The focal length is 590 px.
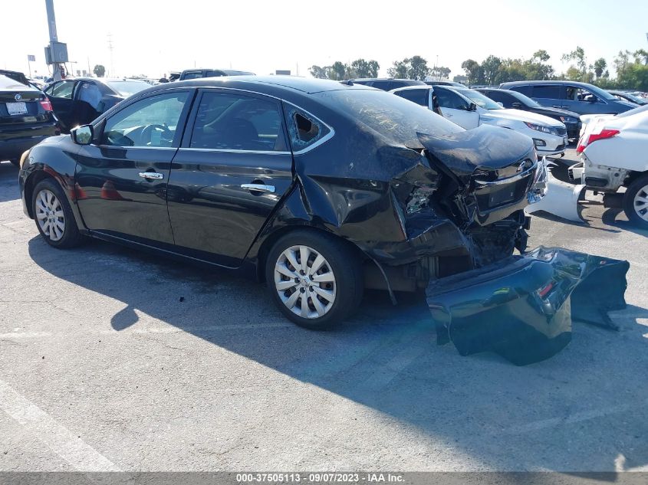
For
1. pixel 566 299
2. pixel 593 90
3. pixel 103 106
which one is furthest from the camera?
pixel 593 90

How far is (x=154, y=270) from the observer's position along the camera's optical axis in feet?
17.9

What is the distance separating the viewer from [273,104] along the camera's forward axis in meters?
4.39

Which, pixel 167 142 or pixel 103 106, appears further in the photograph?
pixel 103 106

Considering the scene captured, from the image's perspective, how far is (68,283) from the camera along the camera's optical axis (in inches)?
203

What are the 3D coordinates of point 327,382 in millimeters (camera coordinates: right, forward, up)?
(19, 3555, -851)

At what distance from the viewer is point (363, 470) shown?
2.78 meters

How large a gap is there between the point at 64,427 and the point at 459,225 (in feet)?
8.84

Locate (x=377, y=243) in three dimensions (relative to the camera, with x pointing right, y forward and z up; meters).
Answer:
(0.36, 3.88, -0.01)

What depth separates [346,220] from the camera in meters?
3.92

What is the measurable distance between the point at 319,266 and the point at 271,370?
802 mm

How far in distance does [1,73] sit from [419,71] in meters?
68.2

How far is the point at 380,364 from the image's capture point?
3771mm

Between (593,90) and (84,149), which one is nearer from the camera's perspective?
(84,149)

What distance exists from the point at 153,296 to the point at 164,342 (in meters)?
0.91

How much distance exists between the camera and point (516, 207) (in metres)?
4.38

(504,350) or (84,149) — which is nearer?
(504,350)

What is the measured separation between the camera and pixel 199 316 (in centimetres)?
449

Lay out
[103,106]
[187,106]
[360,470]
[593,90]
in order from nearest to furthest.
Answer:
[360,470] < [187,106] < [103,106] < [593,90]

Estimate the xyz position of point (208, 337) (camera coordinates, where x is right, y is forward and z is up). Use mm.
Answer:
(-815, 4156, -674)

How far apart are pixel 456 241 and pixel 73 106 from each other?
11.7 metres

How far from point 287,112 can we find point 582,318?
2.64 metres

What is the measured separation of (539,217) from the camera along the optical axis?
750 cm
